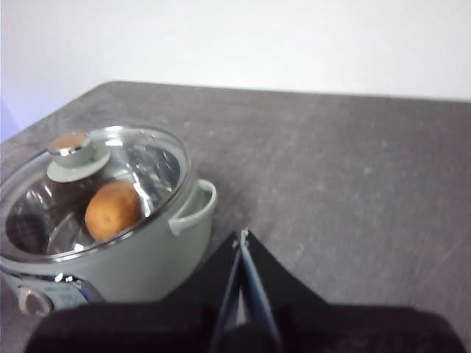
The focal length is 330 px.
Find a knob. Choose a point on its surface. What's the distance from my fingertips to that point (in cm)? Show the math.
Where the fingertips would meet: pixel (241, 239), depth ≈ 13.4 cm
Knob: pixel (33, 301), depth ≈ 32.5 cm
Forward = object depth - fingertip depth = 32.5 - 13.4 = 19.1 cm
Right of the fingertips ≈ -20.3 cm
Down from the fingertips ≈ 9.8 cm
Total distance = √(forward² + right² + down²) = √(19.1² + (-20.3)² + 9.8²) = 29.5 cm
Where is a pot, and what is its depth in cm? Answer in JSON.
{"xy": [56, 268], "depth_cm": 31.1}
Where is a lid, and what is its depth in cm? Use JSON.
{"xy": [43, 209], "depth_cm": 43.9}
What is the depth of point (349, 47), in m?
0.71
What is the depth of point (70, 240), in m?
0.45
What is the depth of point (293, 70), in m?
0.79
